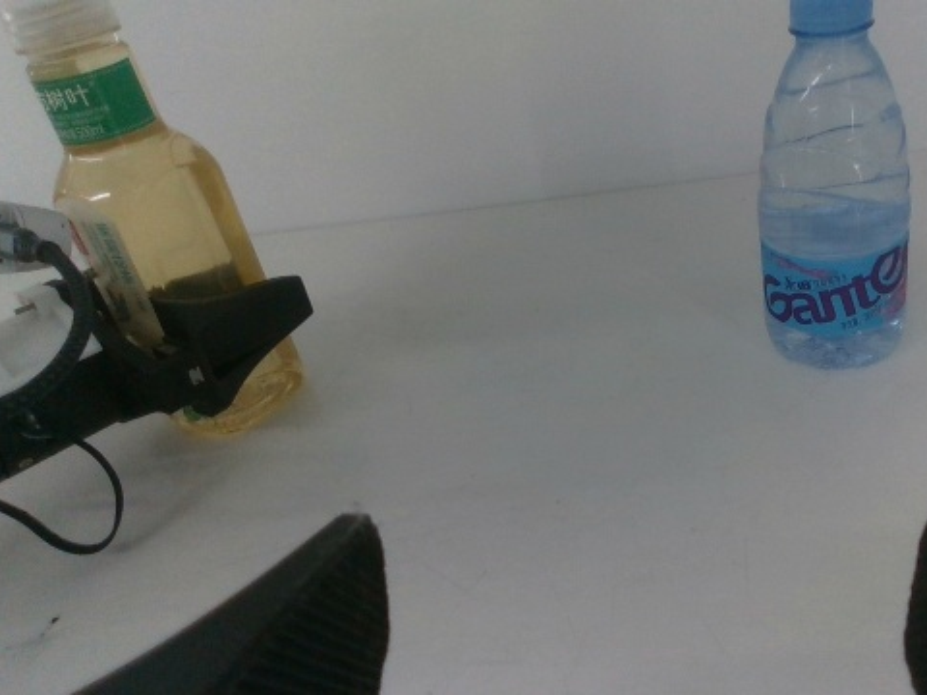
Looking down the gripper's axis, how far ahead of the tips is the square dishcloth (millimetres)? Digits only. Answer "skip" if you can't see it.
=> skip
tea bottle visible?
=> Yes
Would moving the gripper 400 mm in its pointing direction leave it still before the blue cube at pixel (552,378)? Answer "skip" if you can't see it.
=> skip
